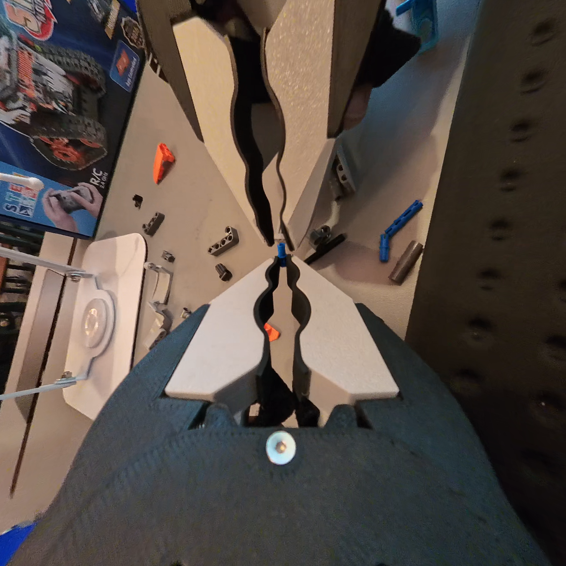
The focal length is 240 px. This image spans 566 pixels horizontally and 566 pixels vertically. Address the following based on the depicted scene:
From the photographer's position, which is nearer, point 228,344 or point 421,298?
point 228,344

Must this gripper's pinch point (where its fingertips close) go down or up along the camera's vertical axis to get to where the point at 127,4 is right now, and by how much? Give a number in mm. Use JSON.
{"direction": "up", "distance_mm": 377}

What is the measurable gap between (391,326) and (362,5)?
13.1 cm

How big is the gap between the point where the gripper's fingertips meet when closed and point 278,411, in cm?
9.9

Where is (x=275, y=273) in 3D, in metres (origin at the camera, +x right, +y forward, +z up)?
(-0.004, 0.125, 0.005)

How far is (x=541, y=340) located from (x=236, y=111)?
0.154m

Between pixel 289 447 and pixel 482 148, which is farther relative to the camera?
pixel 482 148

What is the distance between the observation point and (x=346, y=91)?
8.3cm

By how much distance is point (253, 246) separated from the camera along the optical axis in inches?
7.76

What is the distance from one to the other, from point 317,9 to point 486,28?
0.104 metres

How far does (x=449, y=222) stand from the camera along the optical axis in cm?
11.3

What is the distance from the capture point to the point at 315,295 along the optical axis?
9.9 cm

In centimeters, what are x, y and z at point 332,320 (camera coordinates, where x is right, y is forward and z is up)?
(1.8, 8.7, -1.4)

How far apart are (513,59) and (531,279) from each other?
0.099 metres

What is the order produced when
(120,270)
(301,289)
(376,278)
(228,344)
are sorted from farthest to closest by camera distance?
(120,270) → (376,278) → (301,289) → (228,344)

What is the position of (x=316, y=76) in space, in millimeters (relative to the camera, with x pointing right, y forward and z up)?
(12, 84, 73)

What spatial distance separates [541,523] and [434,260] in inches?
4.03

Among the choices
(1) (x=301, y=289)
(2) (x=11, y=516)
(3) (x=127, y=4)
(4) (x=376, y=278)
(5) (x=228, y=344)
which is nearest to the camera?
(5) (x=228, y=344)

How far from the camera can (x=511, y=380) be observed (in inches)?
3.67

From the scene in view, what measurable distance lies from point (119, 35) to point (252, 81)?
15.15 inches

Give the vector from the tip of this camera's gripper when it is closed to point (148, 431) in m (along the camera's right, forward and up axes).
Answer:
(-0.031, -0.096, -0.050)

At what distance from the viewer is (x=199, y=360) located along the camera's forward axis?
0.237 feet

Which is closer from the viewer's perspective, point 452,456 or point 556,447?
point 452,456

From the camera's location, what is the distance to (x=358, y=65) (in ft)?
0.256

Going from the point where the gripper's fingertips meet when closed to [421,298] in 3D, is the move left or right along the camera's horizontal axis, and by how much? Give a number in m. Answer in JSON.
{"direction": "right", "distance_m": 0.068}

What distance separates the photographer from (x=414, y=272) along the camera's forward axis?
0.438ft

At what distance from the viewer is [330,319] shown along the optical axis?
0.286 feet
